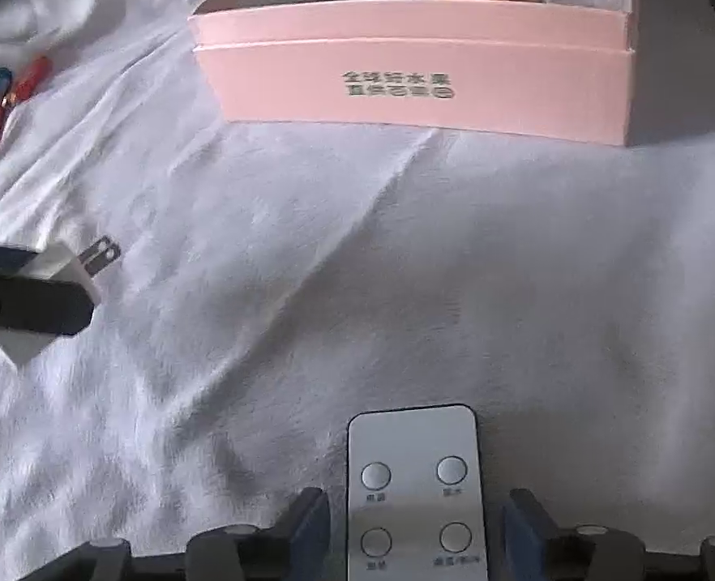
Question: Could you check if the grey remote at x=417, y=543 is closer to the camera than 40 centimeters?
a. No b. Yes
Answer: b. Yes

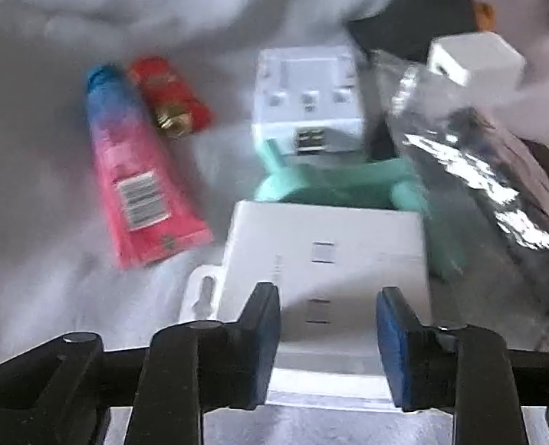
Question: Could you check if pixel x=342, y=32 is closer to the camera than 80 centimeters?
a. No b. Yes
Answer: b. Yes

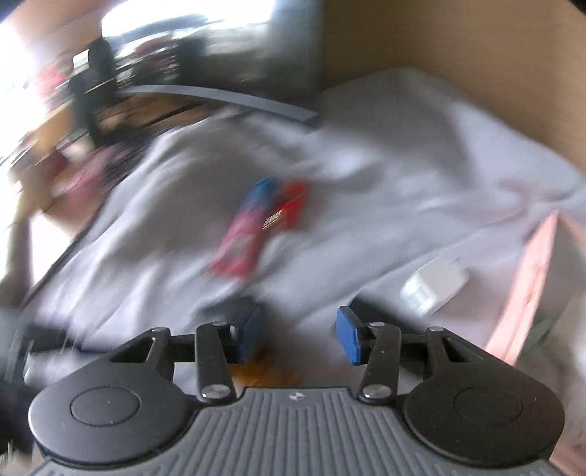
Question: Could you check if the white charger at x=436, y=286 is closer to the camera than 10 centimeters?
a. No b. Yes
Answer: a. No

